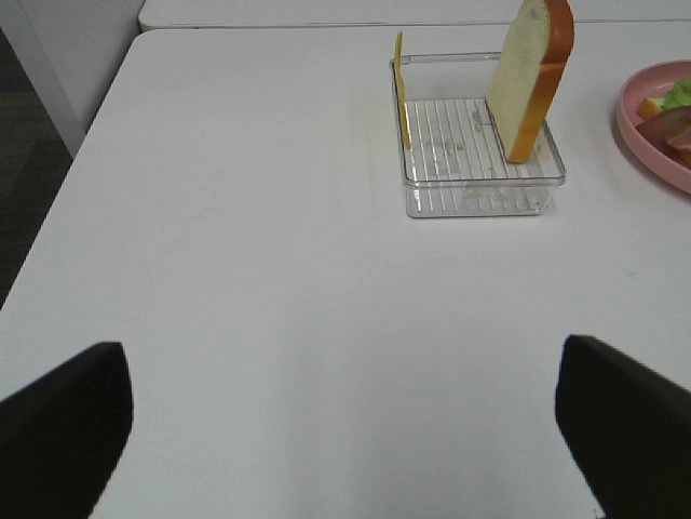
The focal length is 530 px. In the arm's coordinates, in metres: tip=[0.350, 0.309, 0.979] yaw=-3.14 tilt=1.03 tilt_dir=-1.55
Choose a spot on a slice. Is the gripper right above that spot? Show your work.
Slice: at (538, 43)
Spot straight below the gripper: below the image
Gap right in the image ~ 0.163 m
Gap up in the image ~ 0.354 m
Image right, in the arm's axes = (cos(yaw), sin(yaw)) = (cos(-3.14), sin(-3.14)) = (-1.000, -0.002)
Image up, in the arm's axes = (-sin(yaw), cos(yaw)) = (0.002, -1.000)
Move = gap right * image right + gap up * image up = 0.163 * (-1.000, -0.002) + 0.354 * (0.002, -1.000) = (-0.162, -0.354) m
Target = tip + move = (0.350, 0.309) + (-0.162, -0.354) = (0.188, -0.045) m
Distance to move = sqrt((-0.162)**2 + (-0.354)**2) = 0.389 m
Lined up (within 0.02 m)? 0.389 >= 0.02, so no
